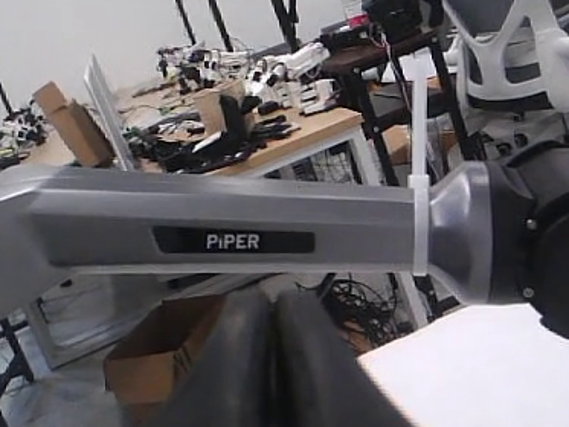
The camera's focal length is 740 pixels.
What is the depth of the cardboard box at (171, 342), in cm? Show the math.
True span ≈ 42.8 cm
Endpoints: (117, 397), (218, 296)
Apparent span = √((218 − 117)² + (397 − 296)²) = 143 px
Depth = focal length × true span / apparent span = 740 × 42.8 / 143 = 221.5 cm
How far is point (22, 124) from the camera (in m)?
3.42
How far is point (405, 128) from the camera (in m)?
2.66
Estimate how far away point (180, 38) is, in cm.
478.6
